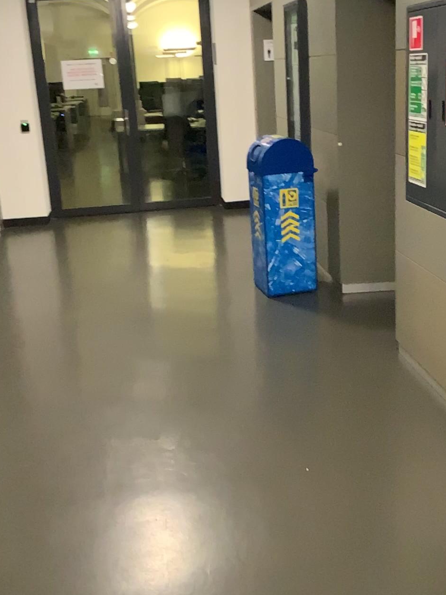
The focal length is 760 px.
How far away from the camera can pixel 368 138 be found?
192 inches

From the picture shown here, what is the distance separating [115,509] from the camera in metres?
2.82

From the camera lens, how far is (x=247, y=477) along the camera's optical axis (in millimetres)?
2976

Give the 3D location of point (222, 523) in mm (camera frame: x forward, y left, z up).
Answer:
(2694, 1, -786)

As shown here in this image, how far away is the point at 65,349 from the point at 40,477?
1.42 meters

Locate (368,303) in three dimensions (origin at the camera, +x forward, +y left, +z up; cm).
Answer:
(494, -96, -4)

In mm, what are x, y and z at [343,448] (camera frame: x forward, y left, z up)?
(3134, -495, -620)

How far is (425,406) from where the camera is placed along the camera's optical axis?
11.4 feet

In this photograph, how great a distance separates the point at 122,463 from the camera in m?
3.14

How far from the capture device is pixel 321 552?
2506mm

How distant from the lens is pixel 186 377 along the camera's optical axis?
3.94 meters

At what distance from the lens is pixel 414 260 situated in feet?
12.2

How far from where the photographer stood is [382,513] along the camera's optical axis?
2683mm
